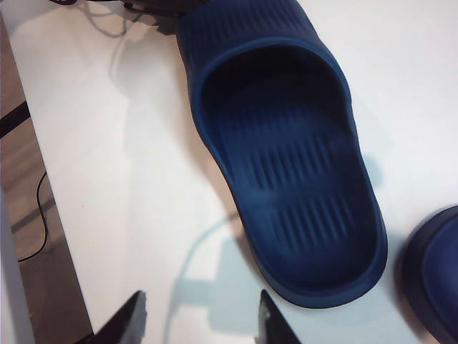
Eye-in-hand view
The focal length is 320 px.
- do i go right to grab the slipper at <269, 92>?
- yes
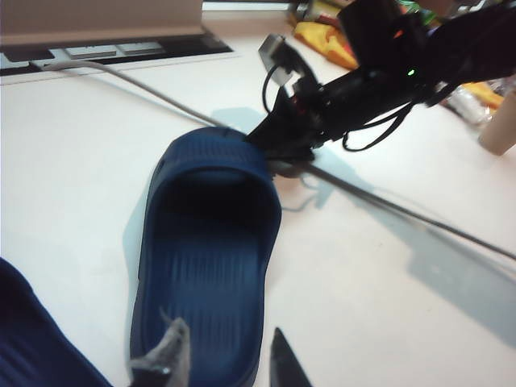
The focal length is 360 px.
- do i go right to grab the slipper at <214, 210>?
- no
